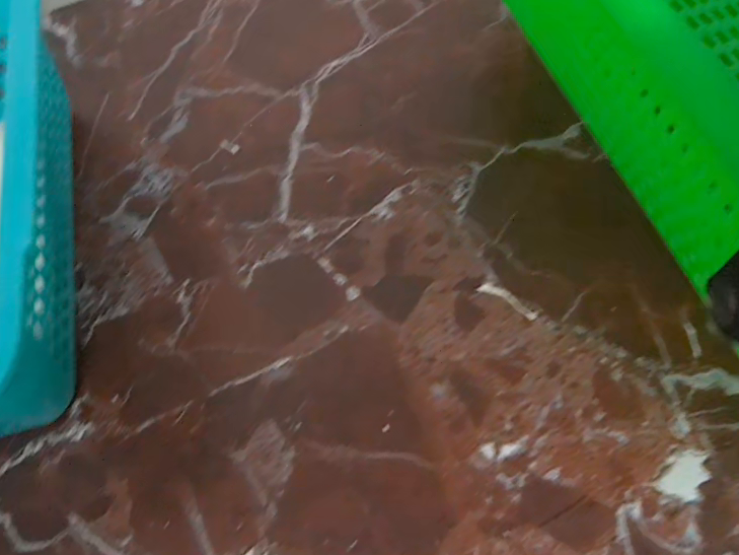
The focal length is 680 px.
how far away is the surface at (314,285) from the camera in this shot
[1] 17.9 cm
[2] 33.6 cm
[2] 33.6 cm
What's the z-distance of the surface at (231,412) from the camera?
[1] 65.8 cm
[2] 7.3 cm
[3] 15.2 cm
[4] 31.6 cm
[4] 31.6 cm
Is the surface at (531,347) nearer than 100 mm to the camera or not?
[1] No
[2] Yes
[1] No
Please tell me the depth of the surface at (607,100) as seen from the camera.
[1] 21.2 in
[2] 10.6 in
[2] 10.6 in
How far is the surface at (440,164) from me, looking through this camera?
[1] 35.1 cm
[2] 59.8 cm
[1] 35.1 cm
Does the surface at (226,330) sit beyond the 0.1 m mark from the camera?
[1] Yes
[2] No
[1] Yes
